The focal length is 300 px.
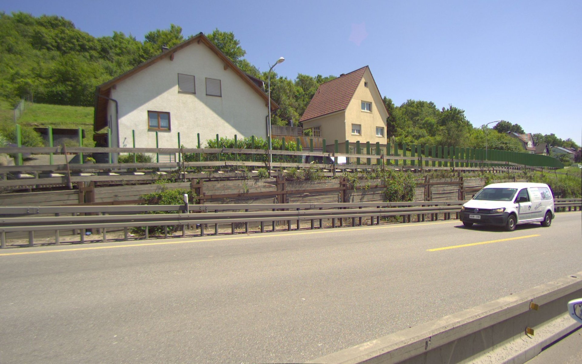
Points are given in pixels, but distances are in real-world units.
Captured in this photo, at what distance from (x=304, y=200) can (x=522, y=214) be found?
8.67m

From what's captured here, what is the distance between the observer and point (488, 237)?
8945mm

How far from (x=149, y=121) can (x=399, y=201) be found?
17191mm

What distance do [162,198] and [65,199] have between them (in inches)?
95.0

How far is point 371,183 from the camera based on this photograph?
13701 millimetres

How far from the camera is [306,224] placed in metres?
11.5

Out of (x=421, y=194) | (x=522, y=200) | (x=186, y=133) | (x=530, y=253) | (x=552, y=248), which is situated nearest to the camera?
(x=530, y=253)

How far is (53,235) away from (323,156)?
370 inches

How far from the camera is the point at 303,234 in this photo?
9.25 metres

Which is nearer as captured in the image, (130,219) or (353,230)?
(130,219)

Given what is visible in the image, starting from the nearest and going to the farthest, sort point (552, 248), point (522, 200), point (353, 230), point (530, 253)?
1. point (530, 253)
2. point (552, 248)
3. point (353, 230)
4. point (522, 200)

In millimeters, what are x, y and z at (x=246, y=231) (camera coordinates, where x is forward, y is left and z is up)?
(9553, 1496, -1450)

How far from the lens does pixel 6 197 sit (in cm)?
748

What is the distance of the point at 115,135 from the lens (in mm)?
19415

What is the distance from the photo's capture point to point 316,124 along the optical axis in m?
36.0

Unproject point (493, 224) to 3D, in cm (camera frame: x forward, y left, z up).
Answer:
(1212, -816, -157)

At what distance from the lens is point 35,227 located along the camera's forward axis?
698 cm

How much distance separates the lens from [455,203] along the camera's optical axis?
17.4m

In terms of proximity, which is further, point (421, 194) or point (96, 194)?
point (421, 194)

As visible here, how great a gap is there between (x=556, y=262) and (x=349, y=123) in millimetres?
28744

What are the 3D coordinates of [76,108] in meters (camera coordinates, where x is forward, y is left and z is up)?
(41.68, 30.26, 10.21)

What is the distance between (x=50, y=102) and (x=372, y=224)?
50.0 m
